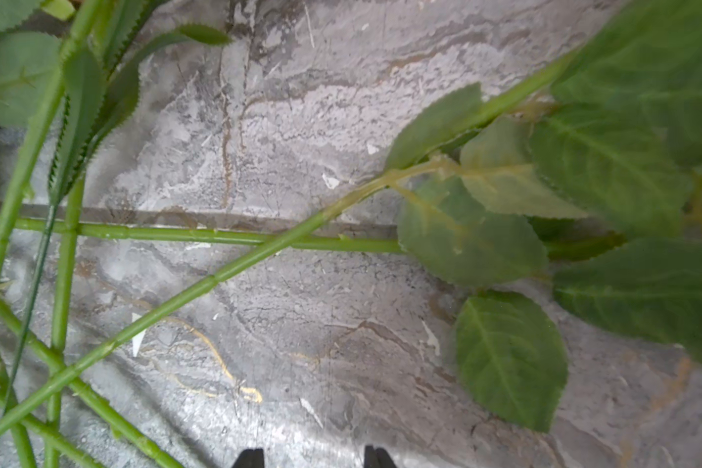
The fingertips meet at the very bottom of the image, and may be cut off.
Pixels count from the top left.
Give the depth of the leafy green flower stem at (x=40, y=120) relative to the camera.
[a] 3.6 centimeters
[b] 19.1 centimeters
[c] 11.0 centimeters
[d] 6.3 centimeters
c
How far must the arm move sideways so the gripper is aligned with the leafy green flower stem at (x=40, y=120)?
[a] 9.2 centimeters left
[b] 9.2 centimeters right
a
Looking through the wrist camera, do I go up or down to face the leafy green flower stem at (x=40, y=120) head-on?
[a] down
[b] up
b
